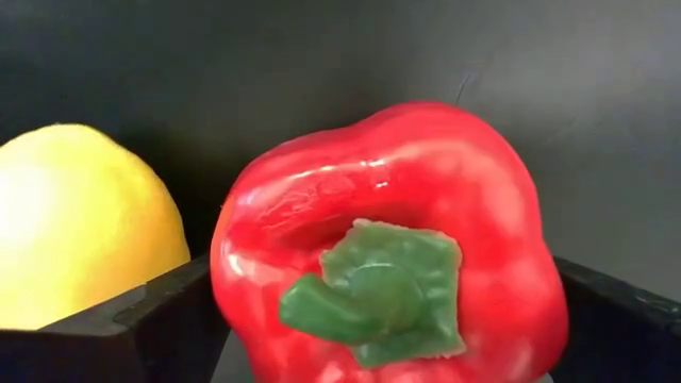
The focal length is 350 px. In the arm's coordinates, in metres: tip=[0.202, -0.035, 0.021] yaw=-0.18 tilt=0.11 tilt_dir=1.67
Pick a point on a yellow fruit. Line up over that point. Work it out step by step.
Yellow fruit: at (73, 217)
Spot straight below the gripper: (375, 256)
Offset right in the picture ≈ -0.081 m
Offset up in the picture ≈ 0.019 m
Picture right, in the arm's axes = (cos(yaw), sin(yaw)) = (cos(-0.18), sin(-0.18)) = (0.984, -0.179)
Picture up, in the arm's axes = (-sin(yaw), cos(yaw)) = (0.179, 0.984)
Move = offset right * picture right + offset up * picture up = -0.081 * (0.984, -0.179) + 0.019 * (0.179, 0.984) = (-0.076, 0.033) m
New position = tip + move = (0.202, -0.035) + (-0.076, 0.033) = (0.126, -0.002) m
Length of the move = sqrt((-0.076)^2 + 0.033^2) = 0.083 m
Lined up before moving (within 0.02 m)? 0.083 >= 0.02, so no
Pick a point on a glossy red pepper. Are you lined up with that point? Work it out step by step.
Glossy red pepper: at (388, 250)
Spot straight below the gripper: (375, 256)
Offset right in the picture ≈ 0.000 m
Offset up in the picture ≈ 0.018 m
Picture right, in the arm's axes = (cos(yaw), sin(yaw)) = (cos(-0.18), sin(-0.18)) = (0.984, -0.179)
Picture up, in the arm's axes = (-sin(yaw), cos(yaw)) = (0.179, 0.984)
Move = offset right * picture right + offset up * picture up = 0.000 * (0.984, -0.179) + 0.018 * (0.179, 0.984) = (0.003, 0.018) m
New position = tip + move = (0.202, -0.035) + (0.003, 0.018) = (0.205, -0.017) m
Length of the move = sqrt(0.003^2 + 0.018^2) = 0.018 m
Lined up (within 0.02 m)? 0.018 < 0.02, so yes
